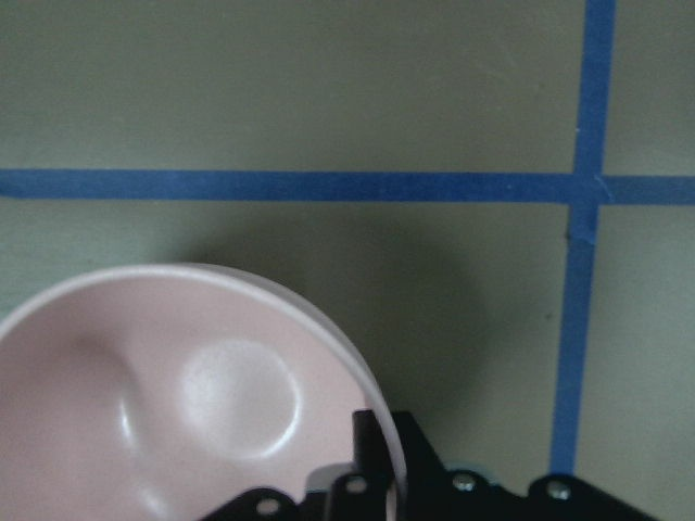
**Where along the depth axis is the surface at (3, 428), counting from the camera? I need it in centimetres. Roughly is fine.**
~14 cm.

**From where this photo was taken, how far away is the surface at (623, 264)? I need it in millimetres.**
~177 mm.

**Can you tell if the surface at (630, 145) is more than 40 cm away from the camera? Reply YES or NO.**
NO.

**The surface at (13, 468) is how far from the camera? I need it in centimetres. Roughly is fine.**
~14 cm.

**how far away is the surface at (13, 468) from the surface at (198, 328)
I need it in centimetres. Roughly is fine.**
~6 cm.

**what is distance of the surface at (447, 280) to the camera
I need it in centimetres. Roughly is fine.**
~18 cm.

